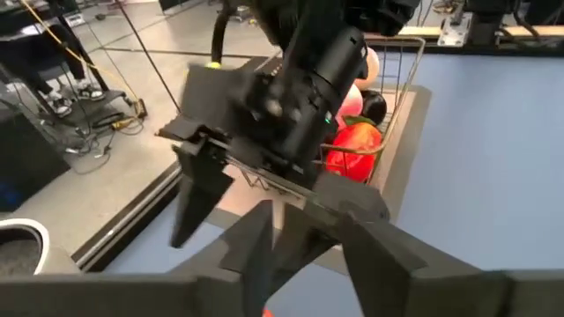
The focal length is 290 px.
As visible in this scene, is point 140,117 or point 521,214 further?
point 140,117

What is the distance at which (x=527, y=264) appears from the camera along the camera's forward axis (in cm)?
28.6

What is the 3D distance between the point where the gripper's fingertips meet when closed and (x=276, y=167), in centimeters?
8.2

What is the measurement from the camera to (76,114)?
2.807 metres

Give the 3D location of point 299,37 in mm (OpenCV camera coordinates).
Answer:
(9, -75, 170)

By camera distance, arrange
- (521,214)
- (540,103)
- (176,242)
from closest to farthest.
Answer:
(176,242)
(521,214)
(540,103)

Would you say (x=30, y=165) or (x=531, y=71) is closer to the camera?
(x=531, y=71)

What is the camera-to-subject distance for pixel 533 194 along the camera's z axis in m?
0.343

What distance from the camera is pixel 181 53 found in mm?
3524

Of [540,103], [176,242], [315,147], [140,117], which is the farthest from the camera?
[140,117]

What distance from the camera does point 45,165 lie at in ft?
6.938

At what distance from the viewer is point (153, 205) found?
0.414 meters

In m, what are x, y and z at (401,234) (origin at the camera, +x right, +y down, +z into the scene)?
(0.030, 0.019, 0.072)

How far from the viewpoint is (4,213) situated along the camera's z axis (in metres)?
1.874

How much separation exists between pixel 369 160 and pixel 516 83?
37.9cm

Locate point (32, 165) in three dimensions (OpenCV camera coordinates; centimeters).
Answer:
(-181.6, 2.9, 203.2)

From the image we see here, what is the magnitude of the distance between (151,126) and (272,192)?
237.0 cm

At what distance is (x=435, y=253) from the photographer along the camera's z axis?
6.3 centimetres

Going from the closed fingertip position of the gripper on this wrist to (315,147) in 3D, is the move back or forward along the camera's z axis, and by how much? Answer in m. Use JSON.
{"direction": "forward", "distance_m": 0.084}

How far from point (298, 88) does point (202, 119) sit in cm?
6.2

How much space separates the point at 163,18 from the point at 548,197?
540.3cm

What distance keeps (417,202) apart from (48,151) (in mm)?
2640

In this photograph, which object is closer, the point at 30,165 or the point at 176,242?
the point at 176,242

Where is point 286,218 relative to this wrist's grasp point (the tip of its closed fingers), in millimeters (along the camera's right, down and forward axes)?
(-9, 14, 58)

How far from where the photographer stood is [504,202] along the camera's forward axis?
13.44 inches

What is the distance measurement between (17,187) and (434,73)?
258.9cm

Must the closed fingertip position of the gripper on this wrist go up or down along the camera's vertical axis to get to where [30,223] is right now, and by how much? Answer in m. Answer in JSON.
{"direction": "down", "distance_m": 0.036}
